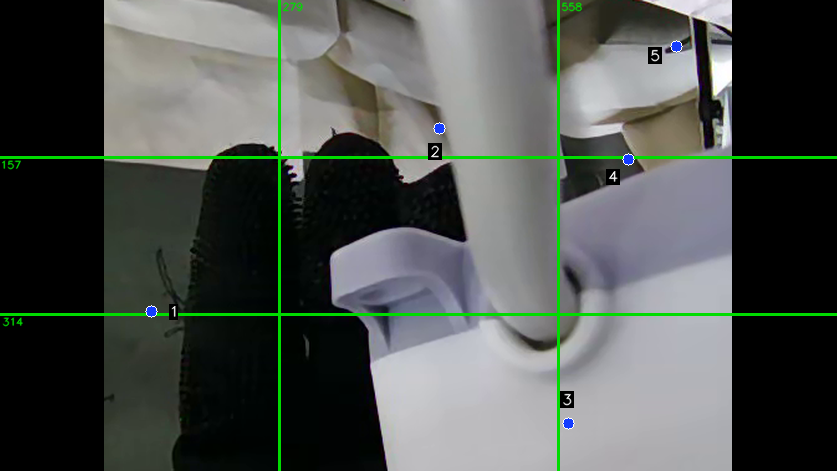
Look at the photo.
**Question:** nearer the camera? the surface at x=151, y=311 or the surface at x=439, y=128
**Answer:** the surface at x=151, y=311

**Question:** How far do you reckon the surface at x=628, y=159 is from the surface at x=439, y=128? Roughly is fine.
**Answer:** 593 mm

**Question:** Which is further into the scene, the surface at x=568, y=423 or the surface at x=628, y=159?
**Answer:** the surface at x=628, y=159

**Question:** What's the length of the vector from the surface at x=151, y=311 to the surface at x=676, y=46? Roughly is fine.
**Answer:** 1131 mm

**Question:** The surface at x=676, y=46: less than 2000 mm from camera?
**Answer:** yes

